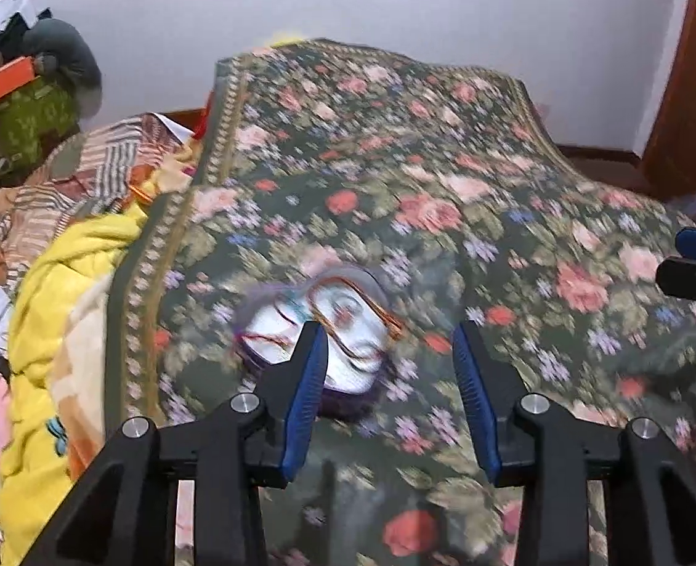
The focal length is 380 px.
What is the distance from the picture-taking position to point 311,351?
0.106 meters

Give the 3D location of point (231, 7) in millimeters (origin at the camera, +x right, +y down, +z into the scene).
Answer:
(-494, -1042, 1139)

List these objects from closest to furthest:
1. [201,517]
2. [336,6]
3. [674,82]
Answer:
[201,517] < [336,6] < [674,82]

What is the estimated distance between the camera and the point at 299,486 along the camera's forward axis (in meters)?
0.186

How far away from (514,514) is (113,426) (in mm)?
276

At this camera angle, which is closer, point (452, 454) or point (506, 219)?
point (452, 454)

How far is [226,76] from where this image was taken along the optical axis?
0.617 metres

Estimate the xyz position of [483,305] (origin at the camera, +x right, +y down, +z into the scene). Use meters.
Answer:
(0.107, 0.019, 0.289)

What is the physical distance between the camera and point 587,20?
48.40 inches

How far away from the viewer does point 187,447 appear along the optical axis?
0.072 m

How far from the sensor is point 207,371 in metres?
0.236

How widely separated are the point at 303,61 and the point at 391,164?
18.32 inches

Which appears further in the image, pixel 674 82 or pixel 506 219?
pixel 674 82

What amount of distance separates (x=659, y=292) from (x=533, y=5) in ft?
5.441

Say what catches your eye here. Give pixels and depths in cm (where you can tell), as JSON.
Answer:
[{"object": "floral bedspread", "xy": [403, 185], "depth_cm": 35.8}, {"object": "green bag", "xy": [15, 130]}, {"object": "yellow blanket", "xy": [64, 305]}, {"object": "heart-shaped purple jewelry box", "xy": [350, 371], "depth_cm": 21.5}]

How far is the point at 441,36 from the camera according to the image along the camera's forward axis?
1321 millimetres

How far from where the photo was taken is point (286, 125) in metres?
0.595

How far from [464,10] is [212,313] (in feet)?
5.297
